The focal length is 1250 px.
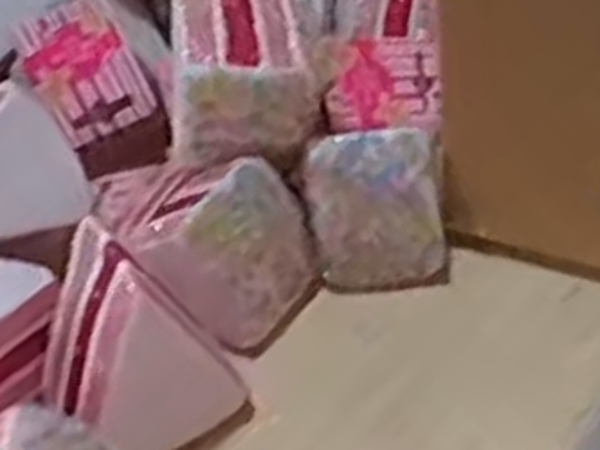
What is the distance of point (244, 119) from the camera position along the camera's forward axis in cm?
50.1

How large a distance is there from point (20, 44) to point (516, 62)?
23.7 cm

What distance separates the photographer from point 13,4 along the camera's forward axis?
1.935 feet

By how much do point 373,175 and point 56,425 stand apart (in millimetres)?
161

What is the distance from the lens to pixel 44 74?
58.6 cm

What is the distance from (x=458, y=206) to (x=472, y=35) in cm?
9.3

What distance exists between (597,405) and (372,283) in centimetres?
11.4

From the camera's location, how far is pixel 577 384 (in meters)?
0.484

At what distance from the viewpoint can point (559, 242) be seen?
52.3 cm

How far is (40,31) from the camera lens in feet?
1.910

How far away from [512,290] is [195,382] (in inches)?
5.67

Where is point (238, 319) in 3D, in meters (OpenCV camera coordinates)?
(-0.024, 0.038, 0.518)

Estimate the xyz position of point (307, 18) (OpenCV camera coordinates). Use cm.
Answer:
(0.4, -9.9, 59.6)

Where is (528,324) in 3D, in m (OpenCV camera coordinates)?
(0.095, 0.042, 0.513)

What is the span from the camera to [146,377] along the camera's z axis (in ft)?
1.507

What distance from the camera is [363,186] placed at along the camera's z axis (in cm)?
51.8

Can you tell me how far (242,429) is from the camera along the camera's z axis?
1.633 ft
